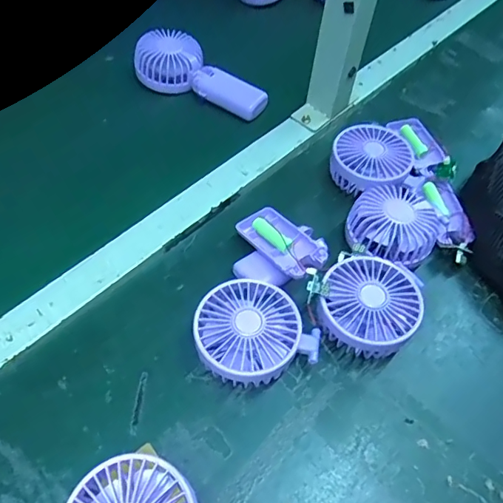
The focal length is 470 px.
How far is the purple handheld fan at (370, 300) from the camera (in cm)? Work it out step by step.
Edge pixels: (316, 307), (424, 307)
Actual span ≈ 9.6 cm
Span in the image = 424 − 316 = 108 px
Depth = focal length × actual span / span in the image = 470 × 9.6 / 108 = 41.8 cm
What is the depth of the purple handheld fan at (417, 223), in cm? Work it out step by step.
Edge pixels: (344, 228), (472, 228)
Actual span ≈ 12.8 cm
Span in the image = 472 − 344 = 128 px
Depth = focal length × actual span / span in the image = 470 × 12.8 / 128 = 47.0 cm
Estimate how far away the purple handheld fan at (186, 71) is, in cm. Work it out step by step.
Edge pixels: (134, 50), (267, 93)
Actual span ≈ 17.6 cm
Span in the image = √((267 − 134)² + (93 − 50)²) = 140 px
Depth = focal length × actual span / span in the image = 470 × 17.6 / 140 = 59.1 cm
